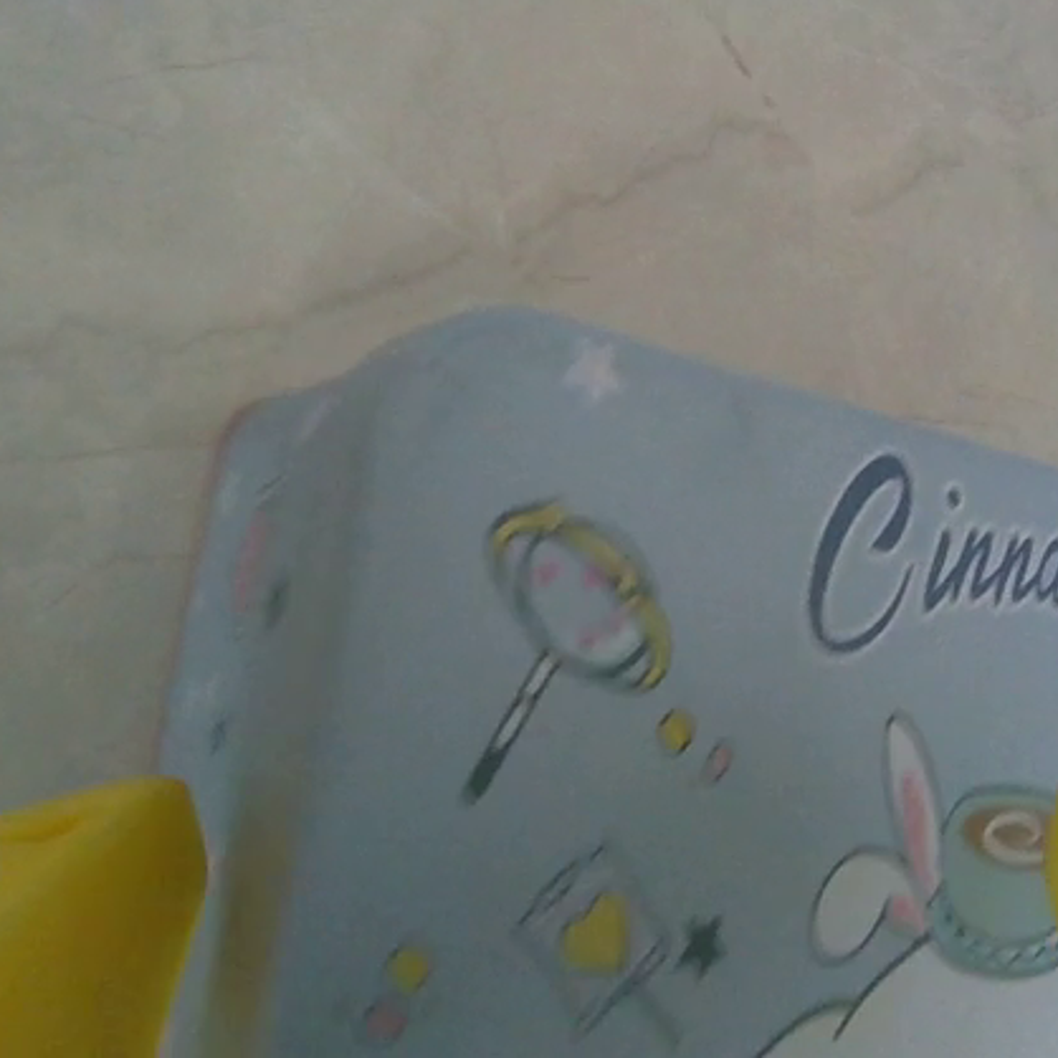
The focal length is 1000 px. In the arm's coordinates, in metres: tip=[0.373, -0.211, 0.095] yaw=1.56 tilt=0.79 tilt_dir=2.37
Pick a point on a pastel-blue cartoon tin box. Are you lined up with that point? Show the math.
Pastel-blue cartoon tin box: pixel (639, 697)
Going straight down, the gripper lands at: (624, 830)
Gap right in the picture ≈ 0.000 m
Gap up in the picture ≈ 0.013 m
Picture right, in the arm's axes = (cos(yaw), sin(yaw)) = (cos(1.56), sin(1.56)) = (0.011, 1.000)
Picture up, in the arm's axes = (-sin(yaw), cos(yaw)) = (-1.000, 0.011)
Move = gap right * picture right + gap up * picture up = 0.000 * (0.011, 1.000) + 0.013 * (-1.000, 0.011) = (-0.013, 0.000) m
Goal = tip + move = (0.373, -0.211) + (-0.013, 0.000) = (0.360, -0.211) m
Distance to move = sqrt((-0.013)^2 + 0.000^2) = 0.013 m
Lined up (within 0.02 m)? 0.013 < 0.02, so yes
